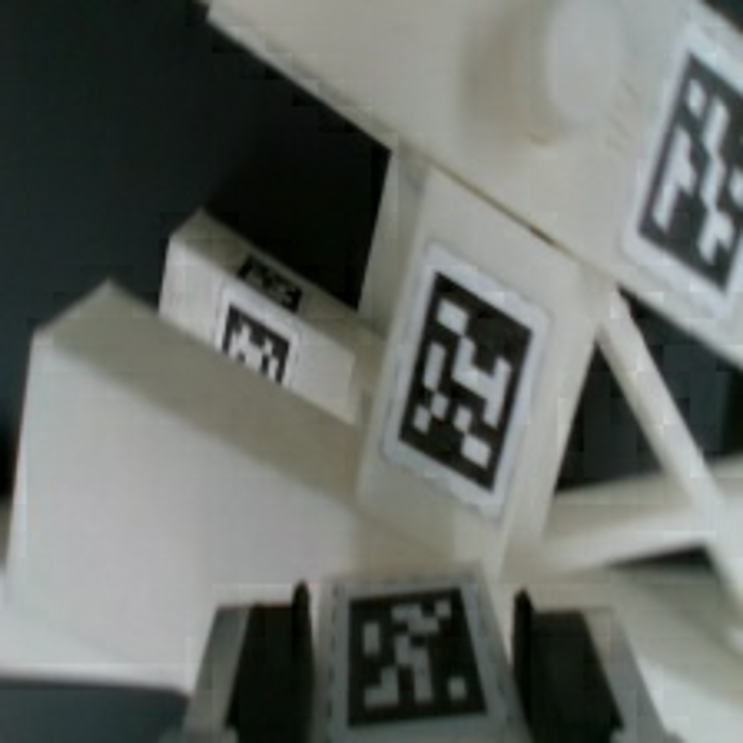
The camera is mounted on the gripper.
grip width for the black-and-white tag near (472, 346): 2.5cm
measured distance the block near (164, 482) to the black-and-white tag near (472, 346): 6.0cm
